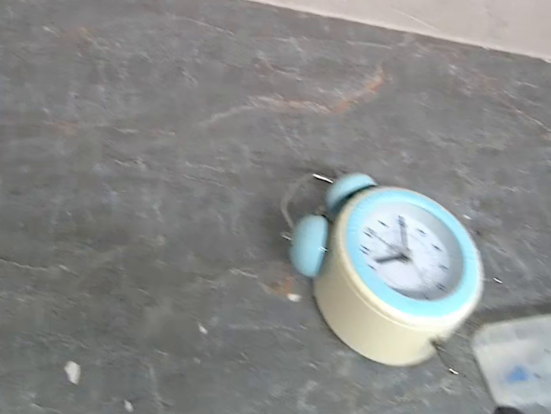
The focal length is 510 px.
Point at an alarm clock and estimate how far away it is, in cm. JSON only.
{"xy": [387, 253], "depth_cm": 28.1}
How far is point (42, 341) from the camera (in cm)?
27.4
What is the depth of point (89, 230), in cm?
31.6
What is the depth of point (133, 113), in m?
0.377
